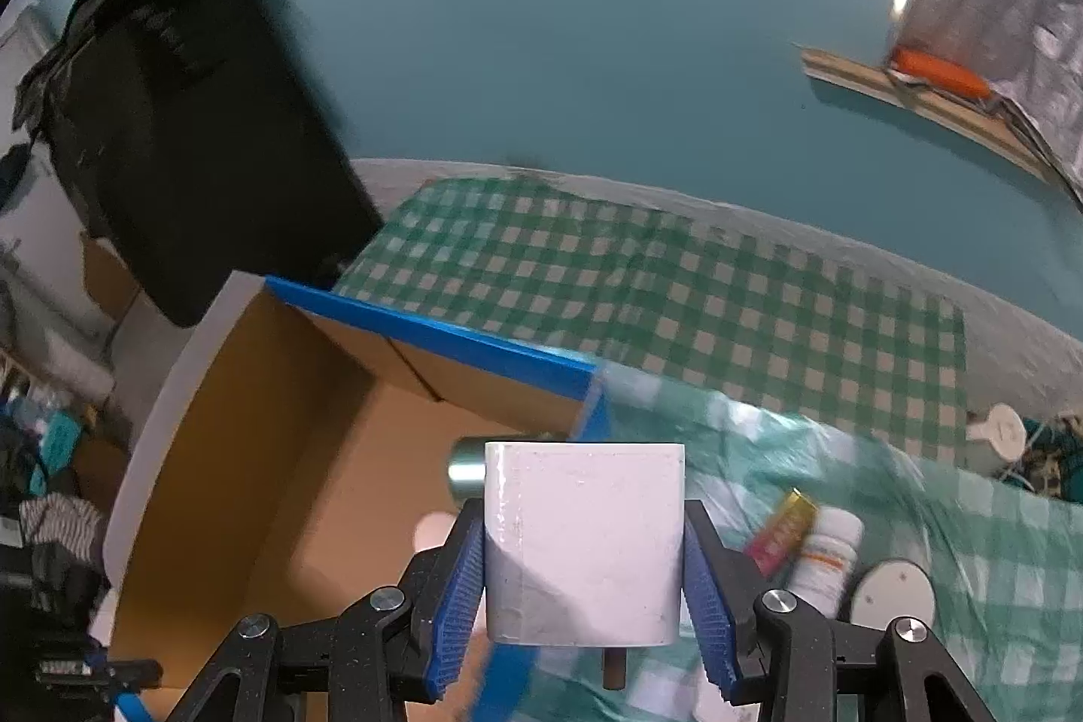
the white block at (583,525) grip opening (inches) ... 1.8
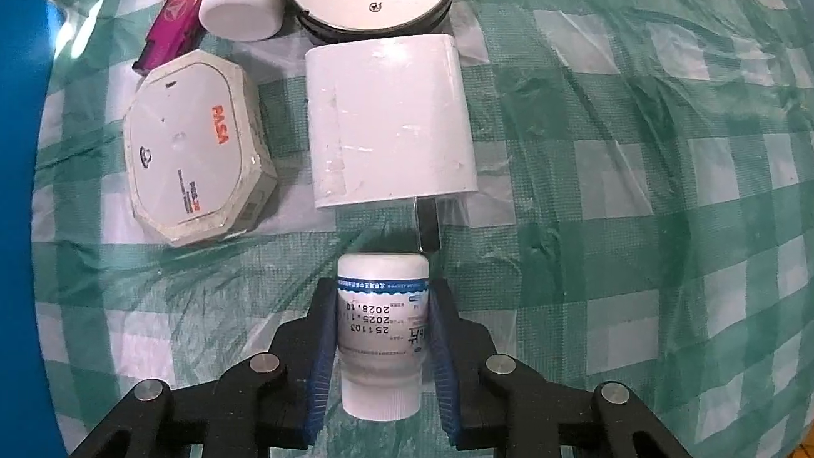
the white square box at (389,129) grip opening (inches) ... 1.8
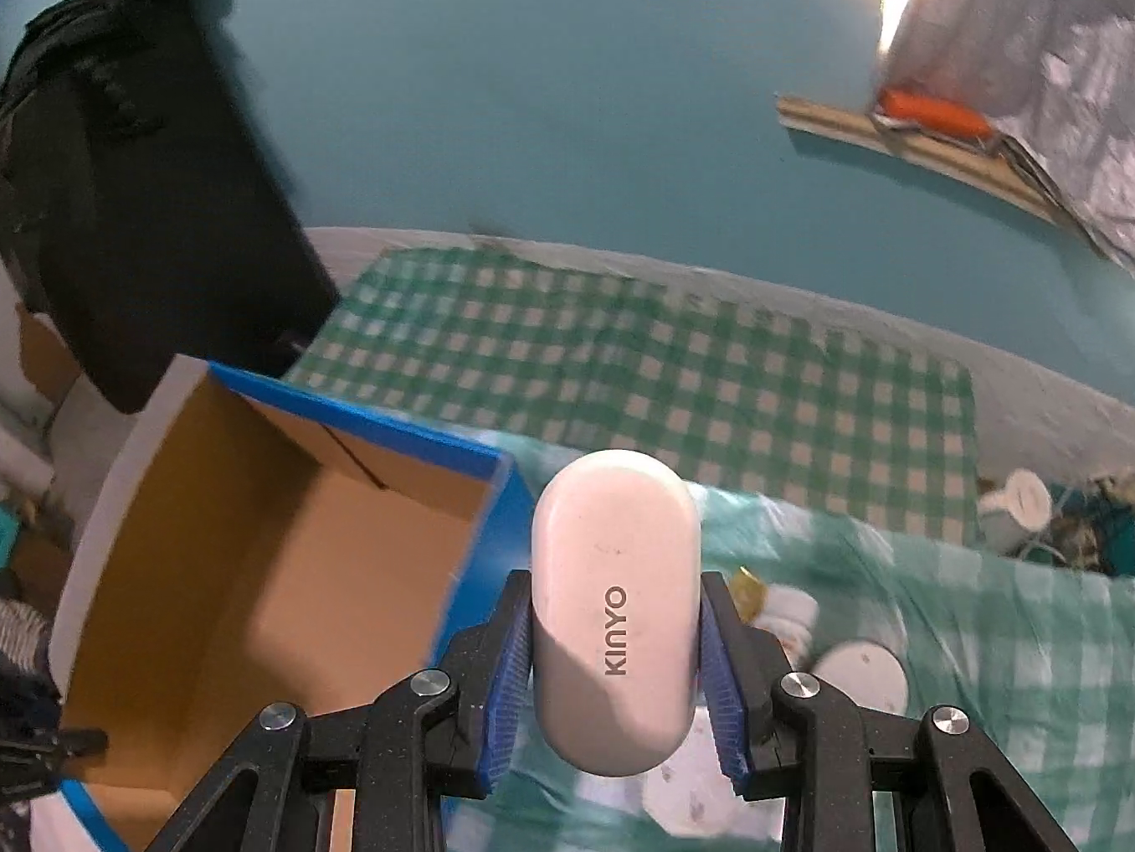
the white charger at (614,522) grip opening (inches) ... 1.3
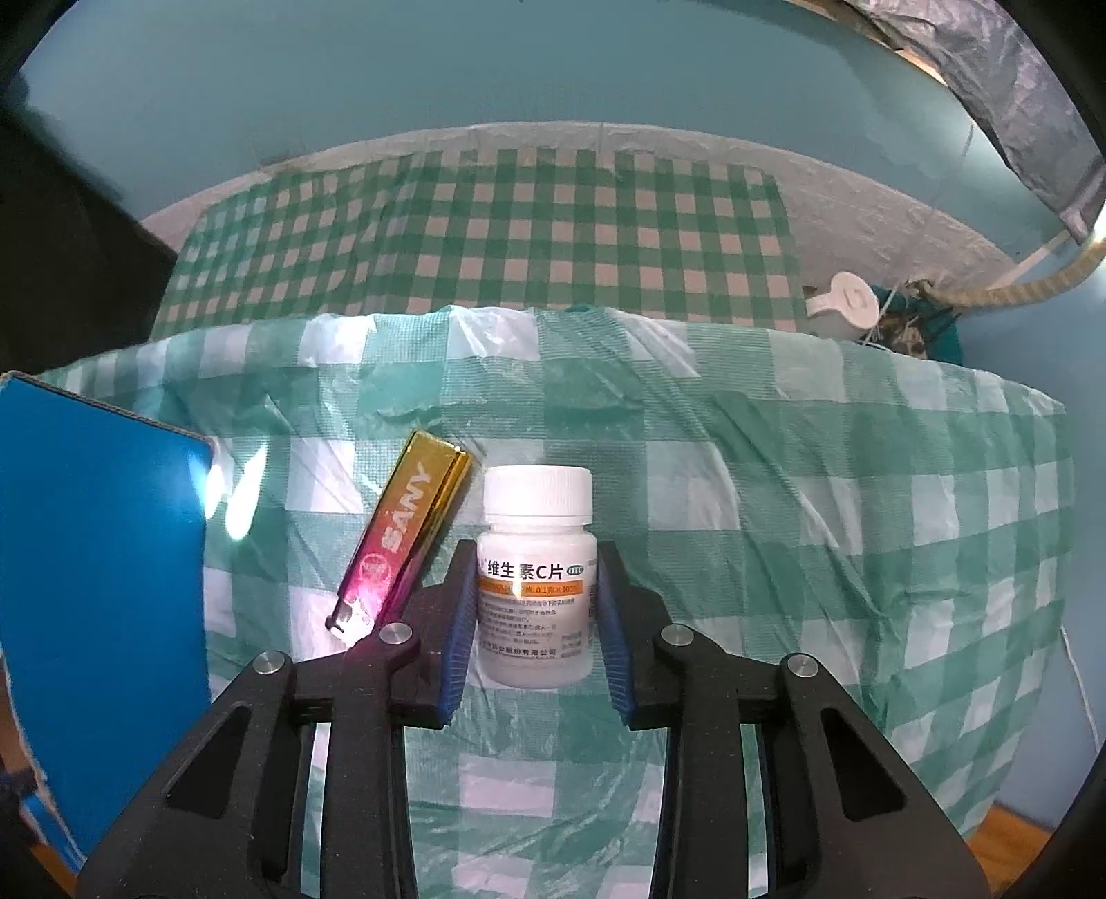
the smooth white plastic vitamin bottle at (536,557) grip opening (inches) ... 1.1
